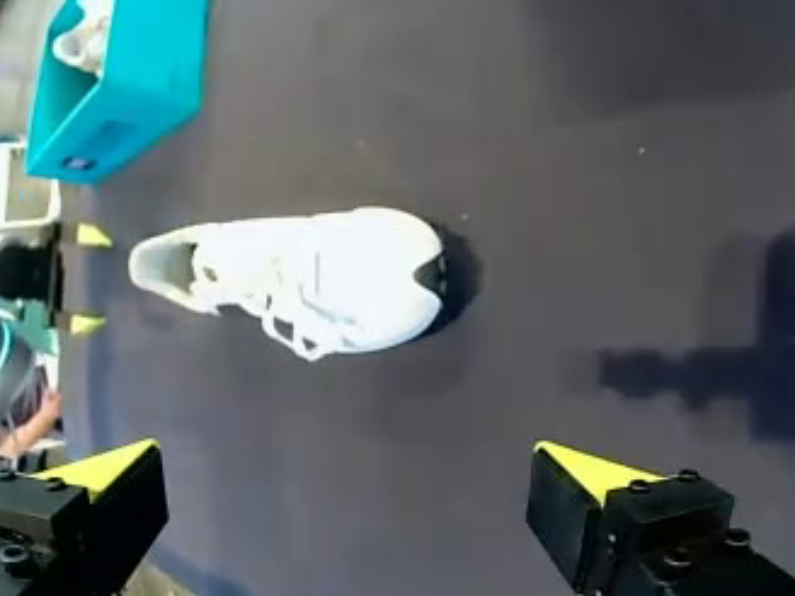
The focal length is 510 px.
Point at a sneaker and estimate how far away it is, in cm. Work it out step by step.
Position in the image: (294, 274)
Endpoints: (283, 217), (297, 355)
Apparent span = √((297 - 283)² + (355 - 217)²) = 139 px
True span ≈ 10.1 cm
Distance = focal length × true span / apparent span = 510 × 10.1 / 139 = 37.1 cm
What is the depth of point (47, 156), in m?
0.663
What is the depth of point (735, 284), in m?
0.231
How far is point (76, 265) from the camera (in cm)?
88.1
